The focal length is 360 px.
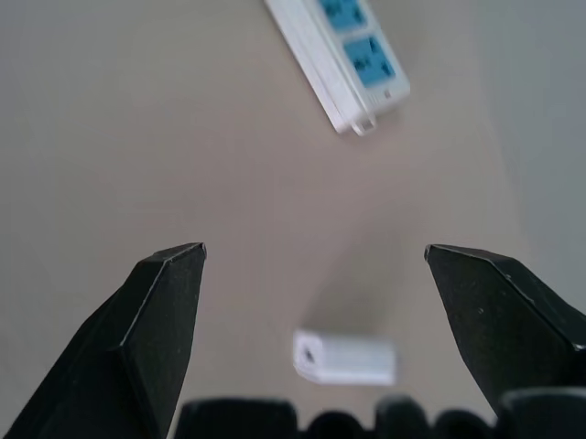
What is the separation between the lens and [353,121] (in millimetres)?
270

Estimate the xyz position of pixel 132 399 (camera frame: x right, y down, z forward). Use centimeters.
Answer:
(-2.7, 3.1, 6.2)

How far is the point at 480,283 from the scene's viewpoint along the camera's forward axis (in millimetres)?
78

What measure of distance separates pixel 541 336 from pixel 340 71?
0.232m

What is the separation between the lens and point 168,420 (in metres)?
0.073

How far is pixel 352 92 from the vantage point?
25.8 centimetres

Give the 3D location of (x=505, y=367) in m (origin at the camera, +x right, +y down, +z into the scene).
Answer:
(0.043, 0.029, 0.070)

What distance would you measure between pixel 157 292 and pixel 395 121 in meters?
0.280

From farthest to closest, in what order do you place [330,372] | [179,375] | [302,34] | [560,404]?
[302,34] > [330,372] > [179,375] > [560,404]

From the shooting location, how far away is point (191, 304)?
0.093 meters

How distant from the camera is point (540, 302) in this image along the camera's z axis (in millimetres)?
64

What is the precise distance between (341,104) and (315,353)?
0.173 meters

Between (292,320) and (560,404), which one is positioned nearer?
(560,404)

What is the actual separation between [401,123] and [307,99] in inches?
3.58

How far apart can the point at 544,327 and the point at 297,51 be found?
253 millimetres

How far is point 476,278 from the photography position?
0.260 ft

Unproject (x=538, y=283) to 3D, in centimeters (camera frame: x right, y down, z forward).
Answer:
(4.9, 1.2, 6.9)

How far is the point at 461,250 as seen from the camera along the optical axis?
0.088 m

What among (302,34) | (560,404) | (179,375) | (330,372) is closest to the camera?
(560,404)

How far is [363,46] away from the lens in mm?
269

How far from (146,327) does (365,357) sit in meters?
0.172

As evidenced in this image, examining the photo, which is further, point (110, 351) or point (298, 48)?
point (298, 48)

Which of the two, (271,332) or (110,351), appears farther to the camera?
(271,332)
